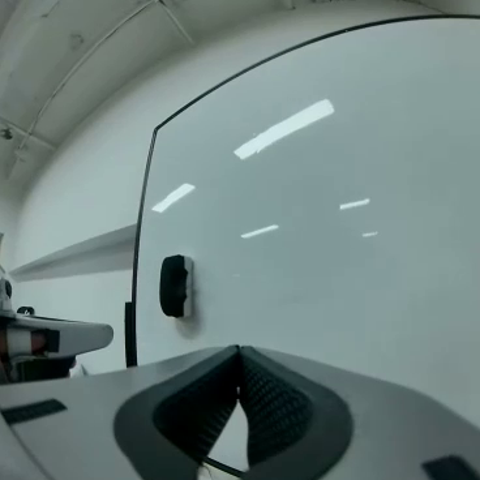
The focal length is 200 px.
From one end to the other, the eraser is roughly 11 cm.
